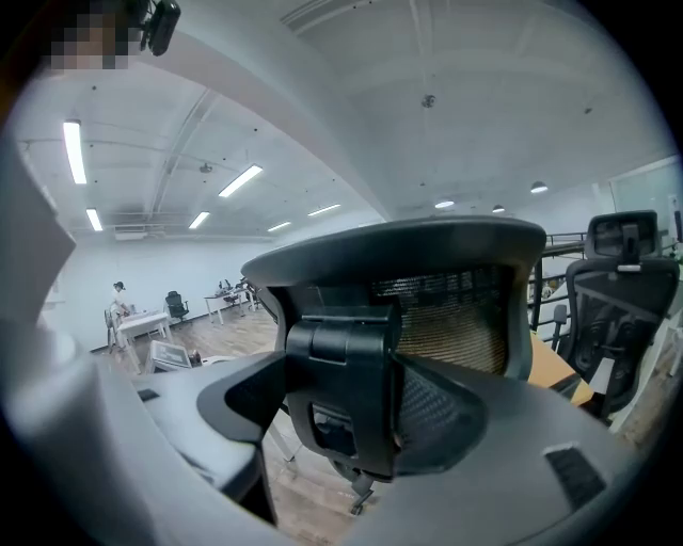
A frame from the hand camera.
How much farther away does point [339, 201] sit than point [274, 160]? My estimate is 2.44 m.
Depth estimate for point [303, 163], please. Approximately 3.16 m.
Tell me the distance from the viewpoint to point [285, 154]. Roughly 2.69 m from the viewpoint.
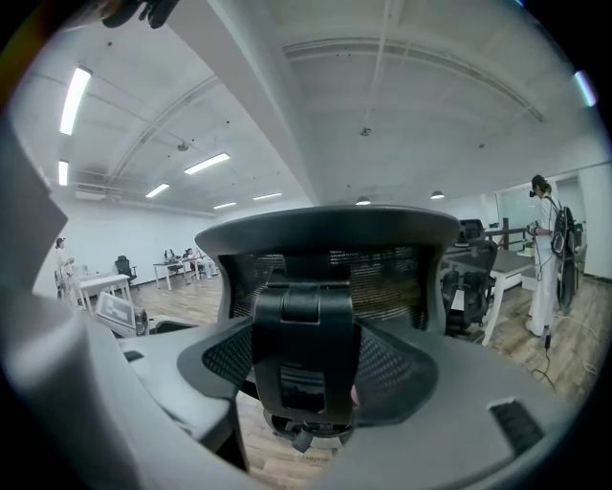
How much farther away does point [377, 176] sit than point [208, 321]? My estimate is 2.77 m.
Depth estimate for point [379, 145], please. Approximately 2.95 m.
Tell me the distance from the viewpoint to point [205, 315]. Roughly 1.85 m from the viewpoint.
